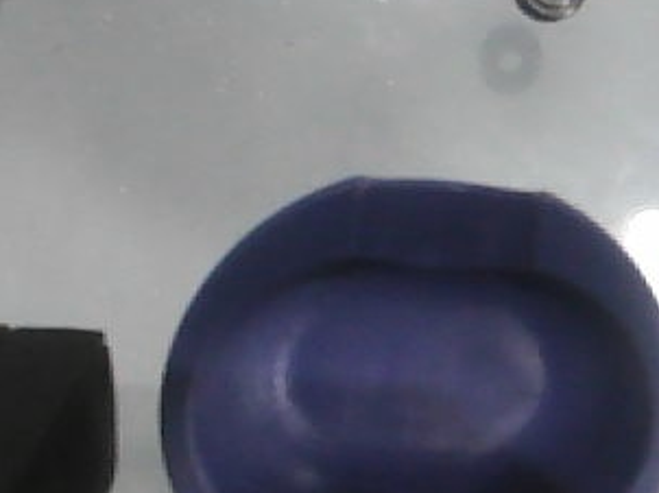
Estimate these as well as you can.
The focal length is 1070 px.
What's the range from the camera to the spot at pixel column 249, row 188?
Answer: 17.9 cm.
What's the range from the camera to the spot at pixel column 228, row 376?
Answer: 13.3 cm.
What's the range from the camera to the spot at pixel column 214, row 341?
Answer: 12.9 cm.
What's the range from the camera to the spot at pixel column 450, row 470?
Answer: 14.0 cm.
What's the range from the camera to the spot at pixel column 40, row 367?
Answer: 10.2 cm.
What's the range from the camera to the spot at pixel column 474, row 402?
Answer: 13.9 cm.
